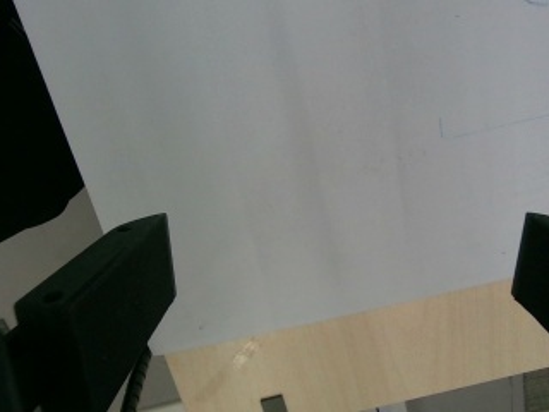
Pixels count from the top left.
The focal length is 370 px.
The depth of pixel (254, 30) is 25.4 cm.
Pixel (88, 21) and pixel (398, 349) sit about 36.1 cm from each other.
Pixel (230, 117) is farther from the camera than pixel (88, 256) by 19.5 cm.
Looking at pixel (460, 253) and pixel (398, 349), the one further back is pixel (398, 349).
